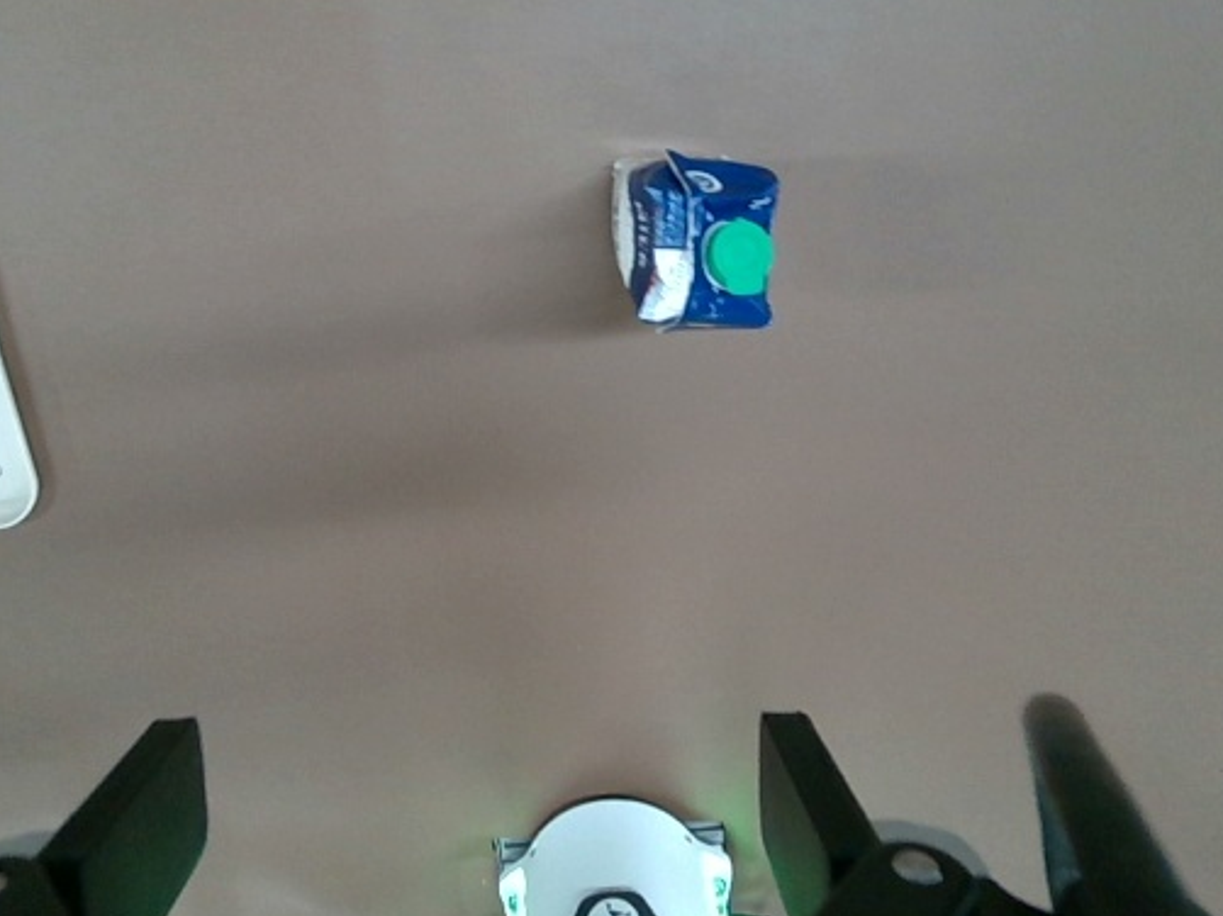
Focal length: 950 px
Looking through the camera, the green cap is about 0.44 meters away.
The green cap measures 0.03 meters across.
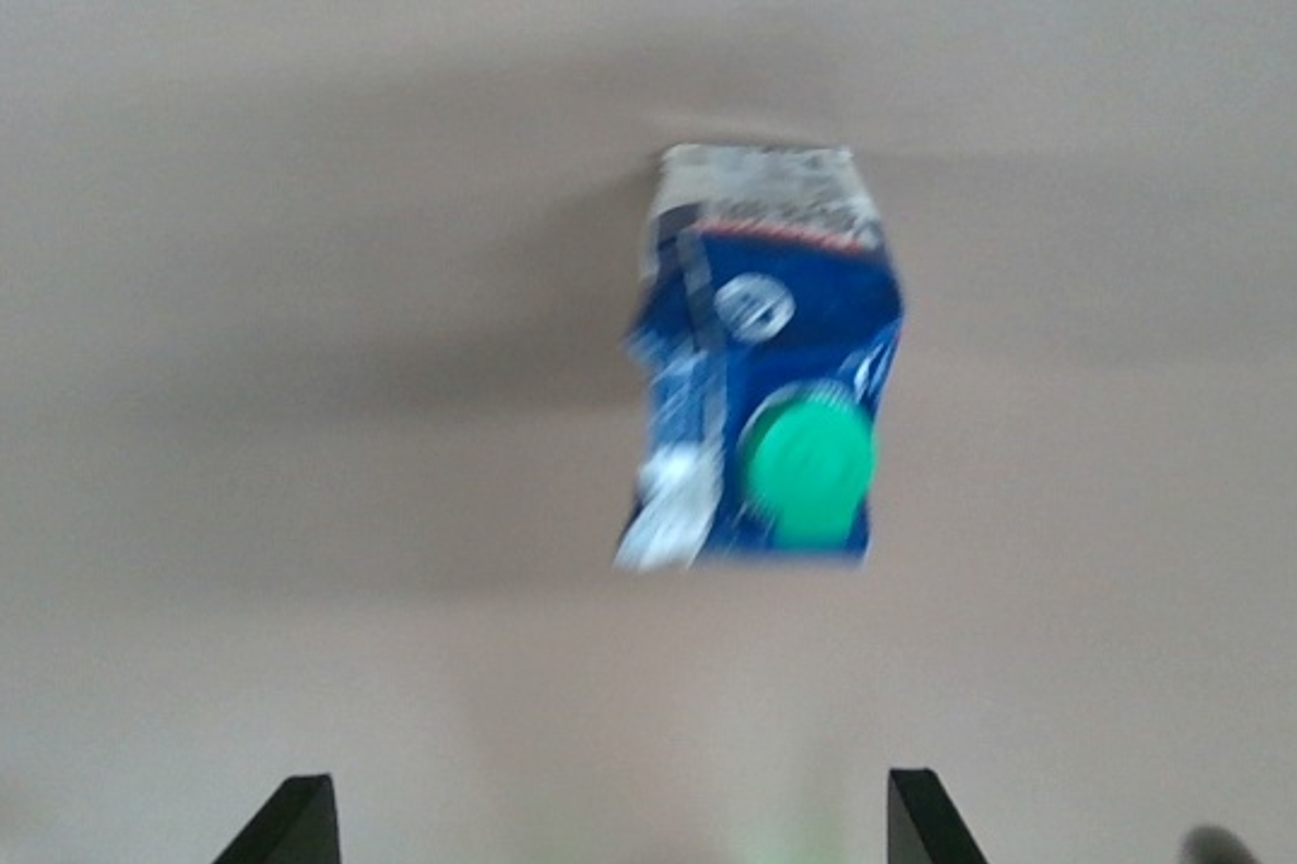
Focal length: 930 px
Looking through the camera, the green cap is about 0.23 meters away.
